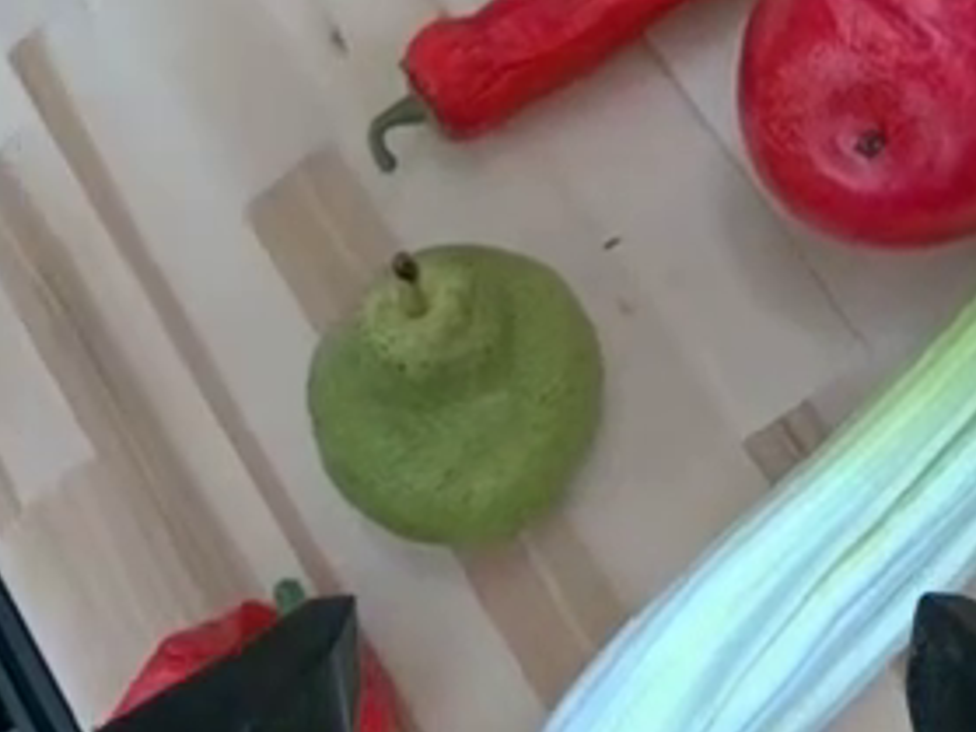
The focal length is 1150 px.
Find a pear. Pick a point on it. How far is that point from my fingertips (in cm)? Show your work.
Where the fingertips would meet: at (641, 638), depth ≈ 10.9 cm
Pear: at (456, 390), depth ≈ 26.7 cm
Forward = object depth - fingertip depth = 26.7 - 10.9 = 15.8 cm
Right of the fingertips ≈ -2.8 cm
Down from the fingertips ≈ -3.1 cm
Distance = √(forward² + right² + down²) = √(15.8² + (-2.8)² + (-3.1)²) = 16.3 cm
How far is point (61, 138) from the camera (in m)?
0.388
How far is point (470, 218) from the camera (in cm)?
34.7
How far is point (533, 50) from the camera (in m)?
0.311
